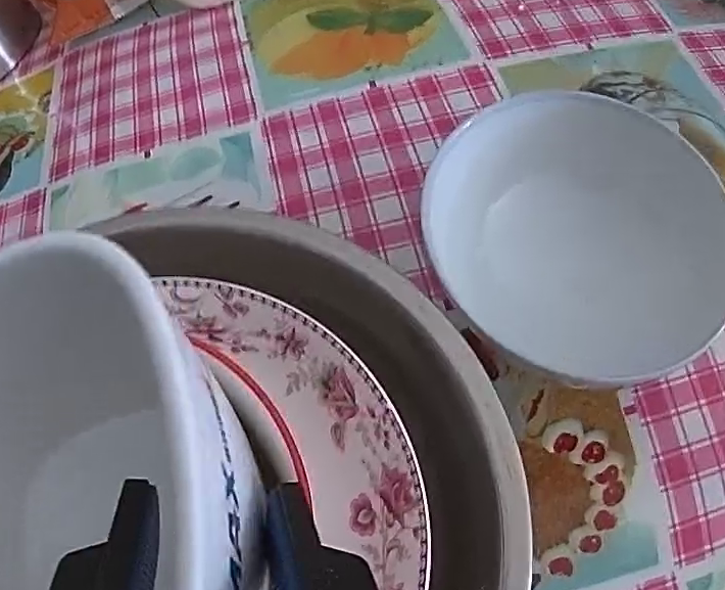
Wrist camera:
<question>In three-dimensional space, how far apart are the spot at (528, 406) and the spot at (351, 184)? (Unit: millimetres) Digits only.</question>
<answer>125</answer>
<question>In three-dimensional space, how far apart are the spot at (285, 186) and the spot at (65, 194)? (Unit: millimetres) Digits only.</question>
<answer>122</answer>
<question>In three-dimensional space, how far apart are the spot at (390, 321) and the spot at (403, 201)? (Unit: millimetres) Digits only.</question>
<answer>99</answer>
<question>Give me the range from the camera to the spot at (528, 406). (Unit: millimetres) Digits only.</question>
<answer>226</answer>
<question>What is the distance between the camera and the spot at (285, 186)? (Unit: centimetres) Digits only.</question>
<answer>28.8</answer>
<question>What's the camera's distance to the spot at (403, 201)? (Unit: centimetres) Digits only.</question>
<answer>27.5</answer>
